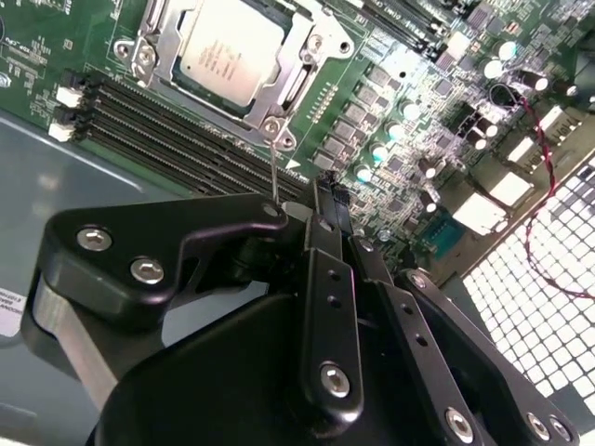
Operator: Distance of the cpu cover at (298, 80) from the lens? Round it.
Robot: 18cm
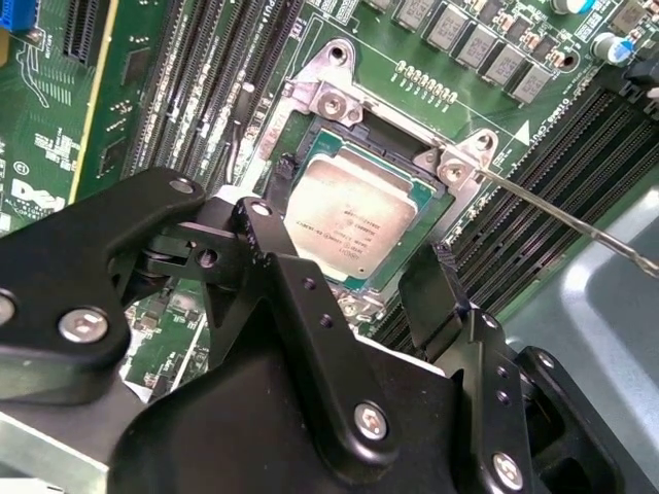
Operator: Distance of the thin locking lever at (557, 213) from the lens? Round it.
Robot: 15cm
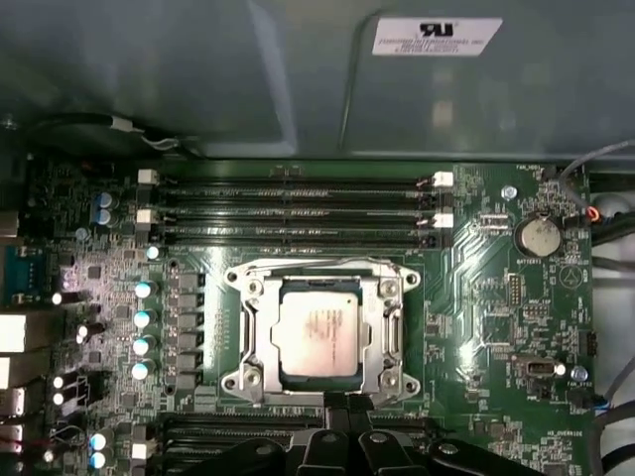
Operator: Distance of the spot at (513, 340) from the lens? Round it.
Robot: 20cm
